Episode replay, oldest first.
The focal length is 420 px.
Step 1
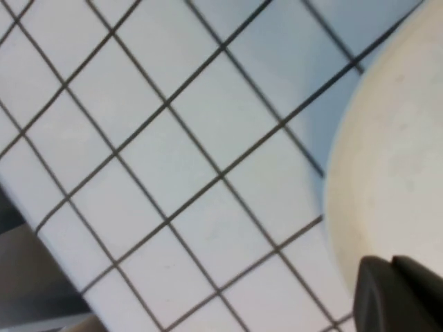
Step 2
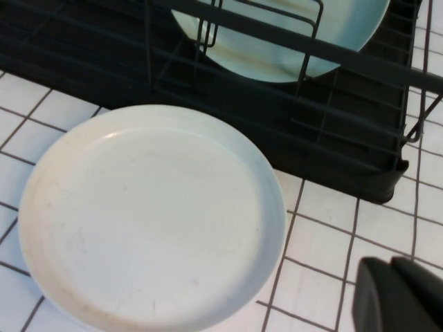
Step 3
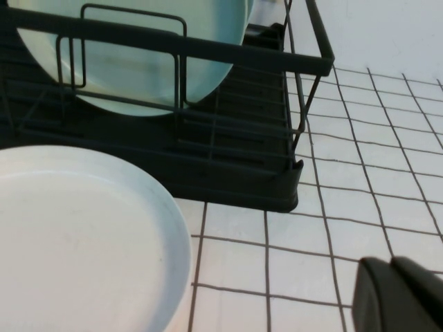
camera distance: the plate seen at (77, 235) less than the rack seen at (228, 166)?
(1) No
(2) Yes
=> 2
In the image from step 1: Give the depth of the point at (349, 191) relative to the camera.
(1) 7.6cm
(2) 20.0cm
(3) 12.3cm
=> 2
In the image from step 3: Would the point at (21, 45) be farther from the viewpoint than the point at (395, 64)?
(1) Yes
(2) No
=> 2
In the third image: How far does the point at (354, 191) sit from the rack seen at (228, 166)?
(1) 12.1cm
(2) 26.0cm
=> 1
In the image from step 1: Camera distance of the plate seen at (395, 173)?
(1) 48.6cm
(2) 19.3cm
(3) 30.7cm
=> 2
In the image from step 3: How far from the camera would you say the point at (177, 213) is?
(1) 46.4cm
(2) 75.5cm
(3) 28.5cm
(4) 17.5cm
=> 3
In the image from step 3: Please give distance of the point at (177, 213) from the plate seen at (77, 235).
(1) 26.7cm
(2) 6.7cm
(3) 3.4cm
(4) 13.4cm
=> 2
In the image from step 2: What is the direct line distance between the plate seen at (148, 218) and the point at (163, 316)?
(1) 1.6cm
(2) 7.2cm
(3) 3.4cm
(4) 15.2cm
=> 2
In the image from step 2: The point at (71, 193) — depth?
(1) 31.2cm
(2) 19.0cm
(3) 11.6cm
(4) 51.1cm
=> 1
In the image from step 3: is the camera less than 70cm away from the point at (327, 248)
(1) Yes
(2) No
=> 1
